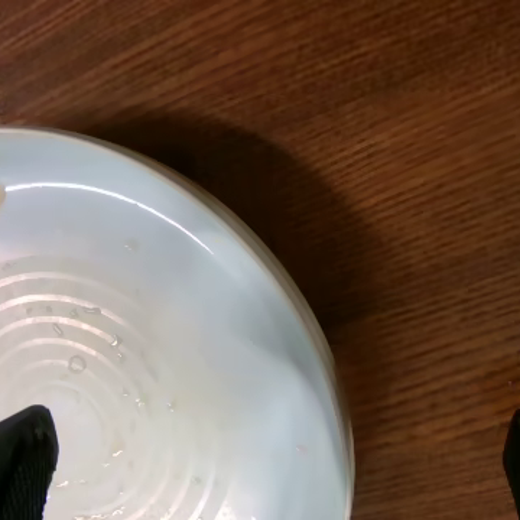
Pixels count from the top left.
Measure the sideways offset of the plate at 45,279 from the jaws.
Left by 7.5 cm
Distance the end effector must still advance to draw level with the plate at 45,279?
6.0 cm
